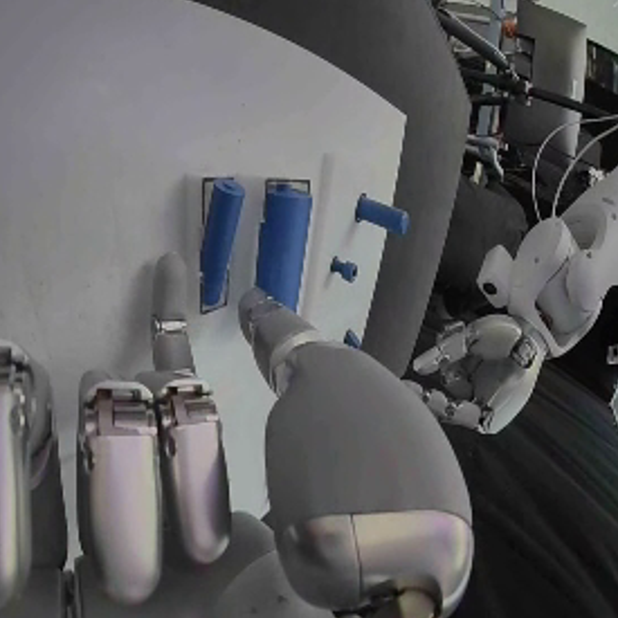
| 3D dist the spot at pixel x=178, y=302 to the spot at pixel x=340, y=14 | 20.6 cm |
| the spot at pixel x=178, y=302 distance from lens | 11.8 cm |
| which nearer the spot at pixel x=443, y=207 vs the spot at pixel x=365, y=59 | the spot at pixel x=365, y=59 |
